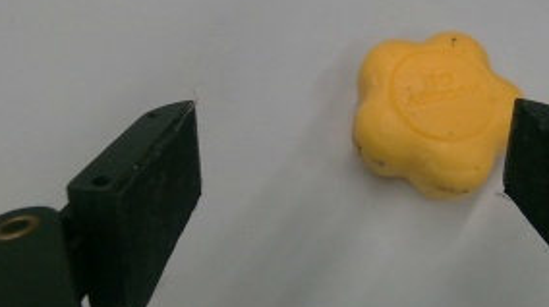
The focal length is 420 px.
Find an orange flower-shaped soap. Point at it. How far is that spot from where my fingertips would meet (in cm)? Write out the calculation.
Where the fingertips would meet: pixel (345, 128), depth ≈ 11.4 cm
Orange flower-shaped soap: pixel (433, 118), depth ≈ 14.4 cm
Forward = object depth - fingertip depth = 14.4 - 11.4 = 3.0 cm
Right of the fingertips ≈ 3.3 cm
Down from the fingertips ≈ -0.1 cm
Total distance = √(forward² + right² + down²) = √(3.0² + 3.3² + (-0.1)²) = 4.5 cm
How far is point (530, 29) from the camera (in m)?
0.20
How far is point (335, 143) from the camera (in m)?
0.18
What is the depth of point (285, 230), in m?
0.16
